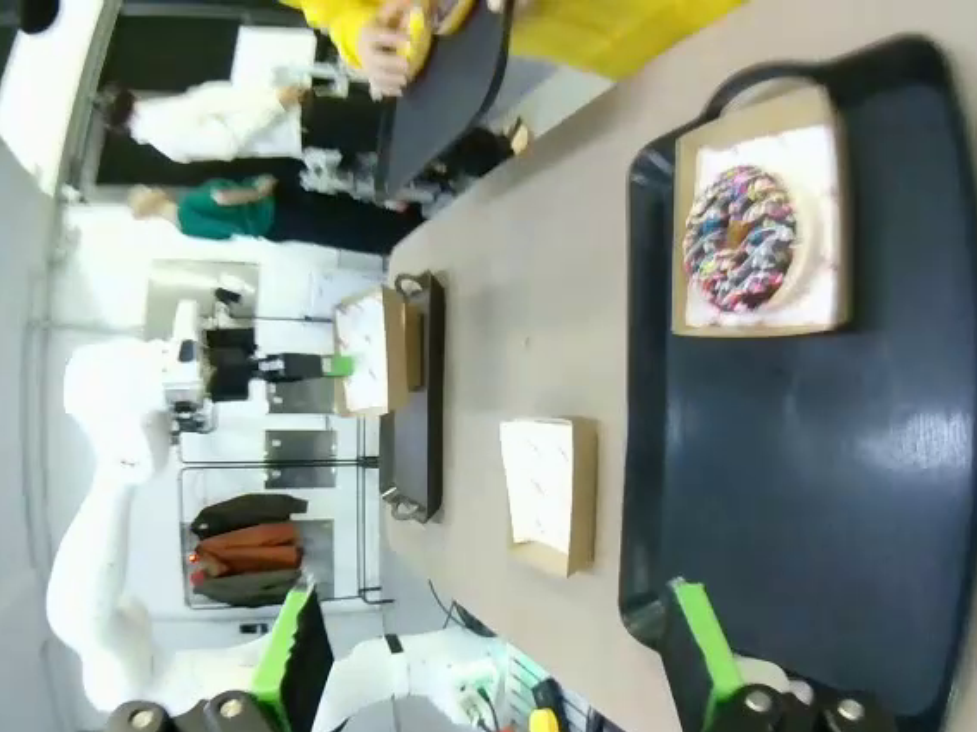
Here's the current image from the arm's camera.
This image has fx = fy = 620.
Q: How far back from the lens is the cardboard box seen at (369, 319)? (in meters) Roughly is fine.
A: 0.71 meters from the camera.
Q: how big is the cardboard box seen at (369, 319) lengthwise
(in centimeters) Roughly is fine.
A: Best guess, 15 centimeters.
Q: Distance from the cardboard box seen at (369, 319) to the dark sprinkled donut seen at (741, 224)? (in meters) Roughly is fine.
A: Estimated: 0.47 meters.
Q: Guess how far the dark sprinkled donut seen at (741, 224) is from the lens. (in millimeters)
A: It's roughly 336 millimeters from the lens.
